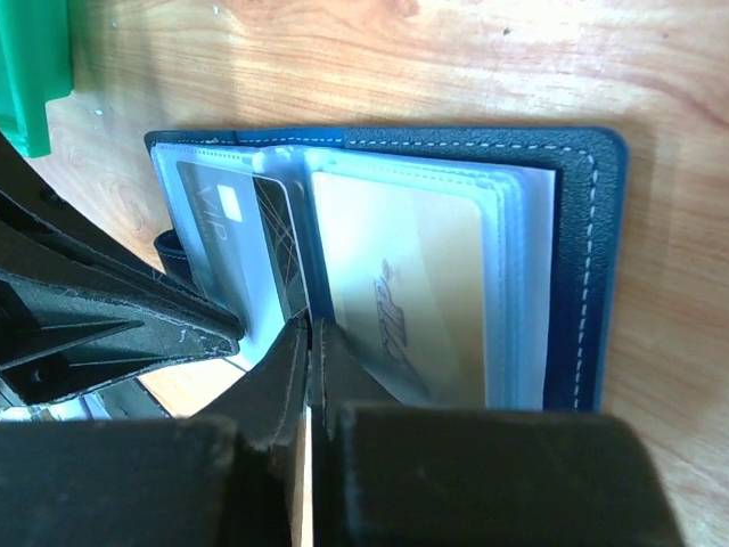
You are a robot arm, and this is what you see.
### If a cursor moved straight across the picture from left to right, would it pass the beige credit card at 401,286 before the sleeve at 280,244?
No.

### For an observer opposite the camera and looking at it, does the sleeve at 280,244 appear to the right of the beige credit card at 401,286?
Yes.

